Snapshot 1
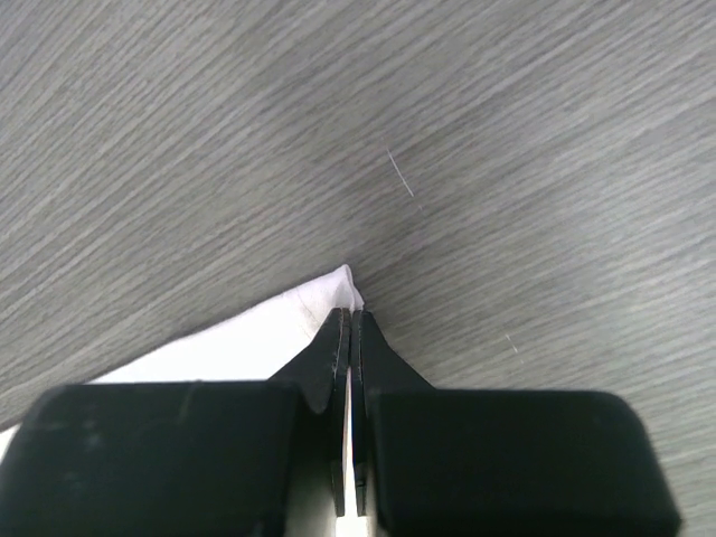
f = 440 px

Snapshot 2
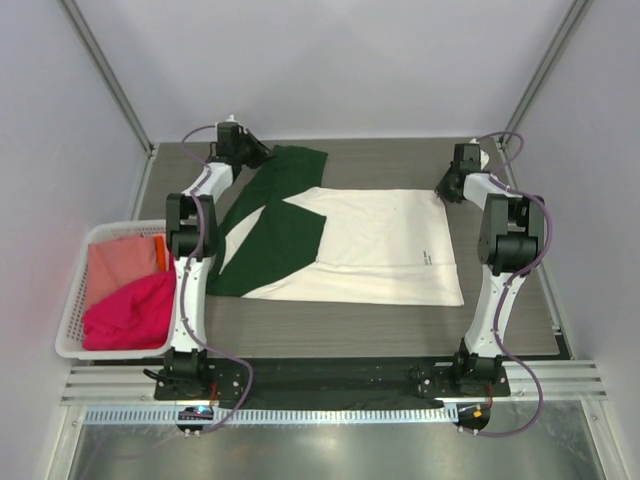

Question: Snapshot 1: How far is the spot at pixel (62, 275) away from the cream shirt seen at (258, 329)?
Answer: Approximately 3.6 inches.

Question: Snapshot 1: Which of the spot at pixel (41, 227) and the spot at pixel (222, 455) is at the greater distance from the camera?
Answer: The spot at pixel (41, 227) is further.

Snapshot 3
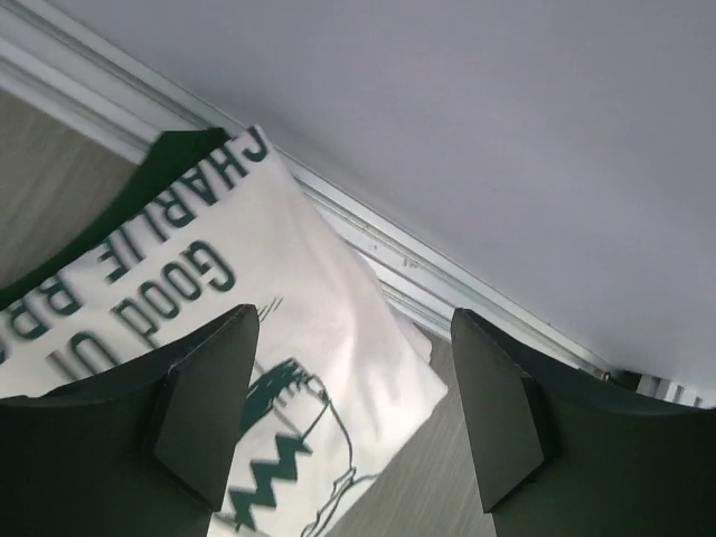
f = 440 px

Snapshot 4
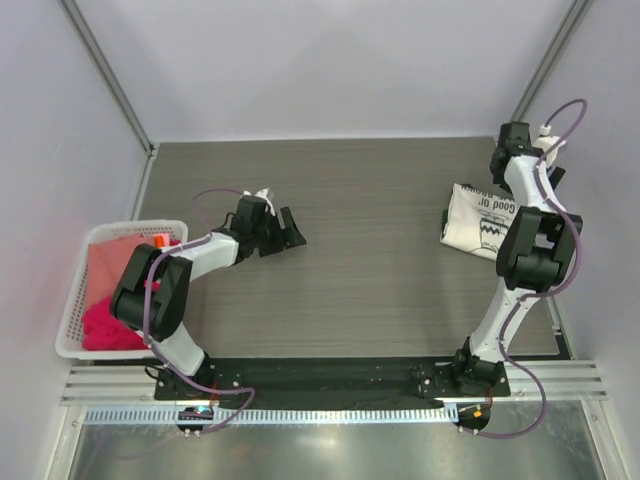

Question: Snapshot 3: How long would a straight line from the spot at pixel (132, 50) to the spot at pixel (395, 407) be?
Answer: Just about 9.7 inches.

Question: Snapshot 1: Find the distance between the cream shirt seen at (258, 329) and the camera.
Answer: Looks like 6.4 inches.

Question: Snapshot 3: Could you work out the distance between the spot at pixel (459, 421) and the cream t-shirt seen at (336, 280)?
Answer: I get 6.3 inches.

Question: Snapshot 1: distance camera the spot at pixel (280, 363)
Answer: About 6.4 inches from the camera.

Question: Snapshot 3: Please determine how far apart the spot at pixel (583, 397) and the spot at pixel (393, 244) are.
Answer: Around 8.9 inches.

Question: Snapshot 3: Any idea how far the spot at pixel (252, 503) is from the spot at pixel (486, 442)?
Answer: Looks like 6.3 inches.

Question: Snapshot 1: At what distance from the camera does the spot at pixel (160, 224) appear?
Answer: It's about 6.5 inches away.

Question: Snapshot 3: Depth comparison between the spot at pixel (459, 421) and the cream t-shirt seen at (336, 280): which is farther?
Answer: The spot at pixel (459, 421) is more distant.

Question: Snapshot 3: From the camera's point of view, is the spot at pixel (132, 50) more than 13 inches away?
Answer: No.

